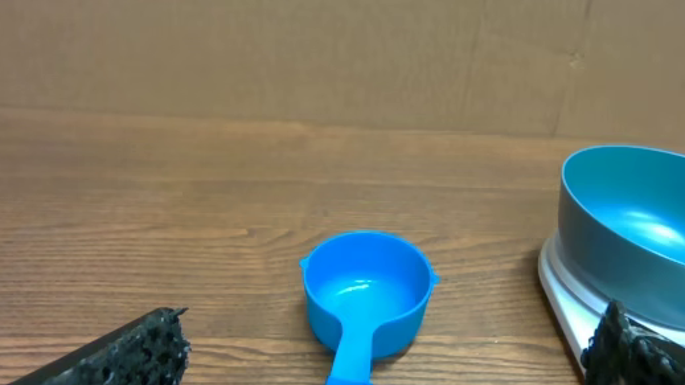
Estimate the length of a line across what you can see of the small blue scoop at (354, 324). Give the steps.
Actual size: about 6.9 cm
Endpoints: (313, 329), (422, 318)
Size in pixels = sqrt((422 - 313)^2 + (329 - 318)^2) = 110 px
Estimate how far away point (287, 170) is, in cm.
49.0
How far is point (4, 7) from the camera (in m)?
0.51
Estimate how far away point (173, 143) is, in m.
0.52
